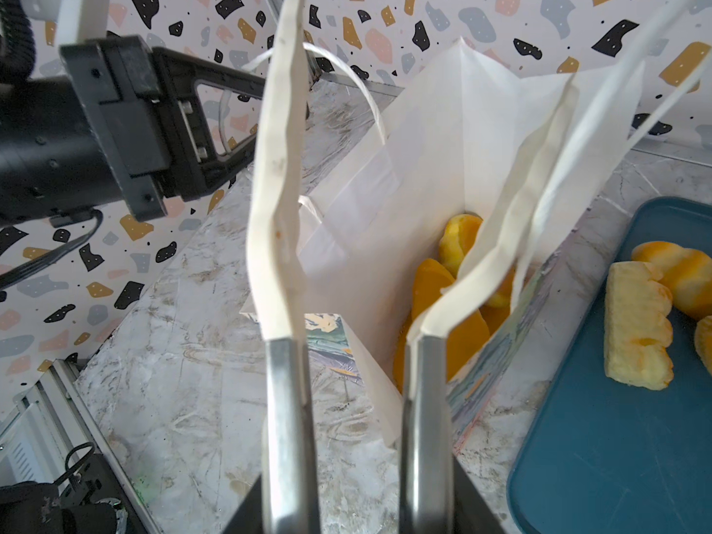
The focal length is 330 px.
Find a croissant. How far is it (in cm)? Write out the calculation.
Pixel: (702, 280)
Opposite edges: (687, 314), (711, 259)
Apparent size = sqrt((711 - 687)^2 + (314 - 259)^2) = 60 px
True size: about 5.4 cm
Distance from the camera = focal length * true size / apparent size = 330 * 5.4 / 60 = 29.7 cm
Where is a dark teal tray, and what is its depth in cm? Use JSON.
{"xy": [683, 475], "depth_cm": 28.1}
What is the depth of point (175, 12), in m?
0.525
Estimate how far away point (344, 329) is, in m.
0.155
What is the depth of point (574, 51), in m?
0.425
